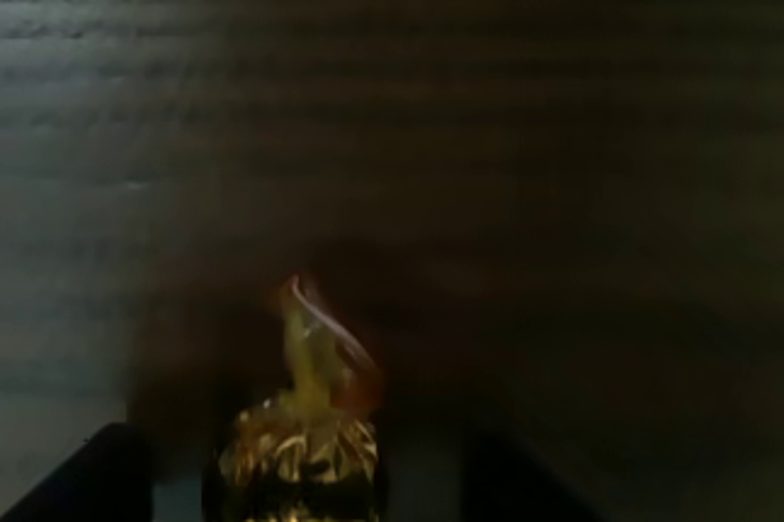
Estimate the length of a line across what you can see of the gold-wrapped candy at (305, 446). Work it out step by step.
Actual span ≈ 1.7 cm
Opposite edges: (224, 446), (377, 446)
Span in pixels = 377 − 224 = 153 px
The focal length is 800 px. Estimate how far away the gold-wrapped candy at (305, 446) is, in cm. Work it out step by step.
Depth = focal length × actual span / span in pixels = 800 × 1.7 / 153 = 8.9 cm
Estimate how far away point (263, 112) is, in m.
0.09
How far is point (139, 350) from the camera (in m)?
0.10
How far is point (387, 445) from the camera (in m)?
0.10
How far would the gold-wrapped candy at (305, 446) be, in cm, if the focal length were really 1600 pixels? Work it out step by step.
Depth = focal length × actual span / span in pixels = 1600 × 1.7 / 153 = 17.8 cm
